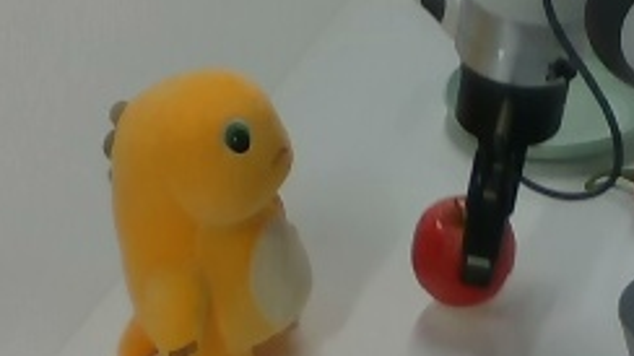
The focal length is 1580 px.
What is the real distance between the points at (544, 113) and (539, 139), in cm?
2.1
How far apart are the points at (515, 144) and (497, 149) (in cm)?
1.3
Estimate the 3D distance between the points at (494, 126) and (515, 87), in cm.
3.1
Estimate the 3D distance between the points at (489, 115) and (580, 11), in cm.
9.6
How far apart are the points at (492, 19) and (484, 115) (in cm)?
7.7
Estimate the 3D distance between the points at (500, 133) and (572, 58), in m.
0.07
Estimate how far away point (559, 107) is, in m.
1.06
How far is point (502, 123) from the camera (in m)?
1.05
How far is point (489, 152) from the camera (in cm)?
106.6
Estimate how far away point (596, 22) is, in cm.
90.8
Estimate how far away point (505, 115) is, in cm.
104.4
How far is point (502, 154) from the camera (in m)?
1.06
